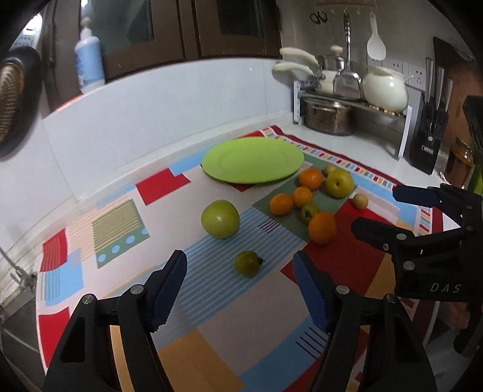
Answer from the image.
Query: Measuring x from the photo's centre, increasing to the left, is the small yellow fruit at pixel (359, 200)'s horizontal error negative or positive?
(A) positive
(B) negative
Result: (B)
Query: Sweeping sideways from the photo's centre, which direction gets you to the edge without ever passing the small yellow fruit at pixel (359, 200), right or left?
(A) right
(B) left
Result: (B)
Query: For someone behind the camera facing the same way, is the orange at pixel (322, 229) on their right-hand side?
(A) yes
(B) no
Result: (A)
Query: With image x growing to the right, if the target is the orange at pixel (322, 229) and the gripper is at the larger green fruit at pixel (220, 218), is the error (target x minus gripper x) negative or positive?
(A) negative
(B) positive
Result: (B)
